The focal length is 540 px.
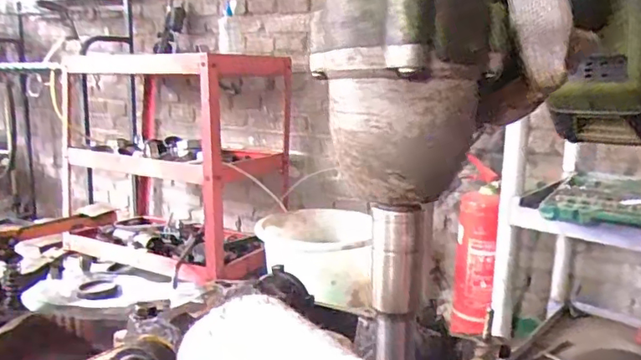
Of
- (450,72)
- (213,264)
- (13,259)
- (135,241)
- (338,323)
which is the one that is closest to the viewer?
(450,72)

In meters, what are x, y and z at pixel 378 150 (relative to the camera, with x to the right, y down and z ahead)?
(0.020, -0.010, 0.187)

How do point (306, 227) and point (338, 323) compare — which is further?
point (306, 227)

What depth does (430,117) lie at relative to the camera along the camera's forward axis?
0.597 ft

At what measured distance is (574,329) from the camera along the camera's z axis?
134.2 cm

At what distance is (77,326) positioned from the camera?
1.334m

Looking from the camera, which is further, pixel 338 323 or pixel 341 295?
pixel 341 295

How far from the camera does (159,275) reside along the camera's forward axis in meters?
1.753

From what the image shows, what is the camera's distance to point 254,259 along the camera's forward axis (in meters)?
1.816

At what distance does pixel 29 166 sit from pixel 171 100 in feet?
2.620

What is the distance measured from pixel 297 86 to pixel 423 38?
70.35 inches

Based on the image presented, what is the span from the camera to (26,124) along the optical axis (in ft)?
7.432

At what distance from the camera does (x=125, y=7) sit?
2093 millimetres

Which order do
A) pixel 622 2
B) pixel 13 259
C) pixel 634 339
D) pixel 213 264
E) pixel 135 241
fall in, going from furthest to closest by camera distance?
pixel 135 241 → pixel 213 264 → pixel 13 259 → pixel 634 339 → pixel 622 2

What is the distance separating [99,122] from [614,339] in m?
2.055

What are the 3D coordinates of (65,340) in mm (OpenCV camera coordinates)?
(-629, 396, 1327)

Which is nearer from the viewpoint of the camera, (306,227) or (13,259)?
(13,259)

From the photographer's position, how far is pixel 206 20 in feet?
6.616

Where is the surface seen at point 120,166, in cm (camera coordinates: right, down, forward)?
(-65.3, -4.5, 175.0)

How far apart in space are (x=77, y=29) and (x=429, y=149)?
87.79 inches

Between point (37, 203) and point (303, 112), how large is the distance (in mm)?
1451

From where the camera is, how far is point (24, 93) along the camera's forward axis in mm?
2030

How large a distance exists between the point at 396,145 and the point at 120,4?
2.167 m
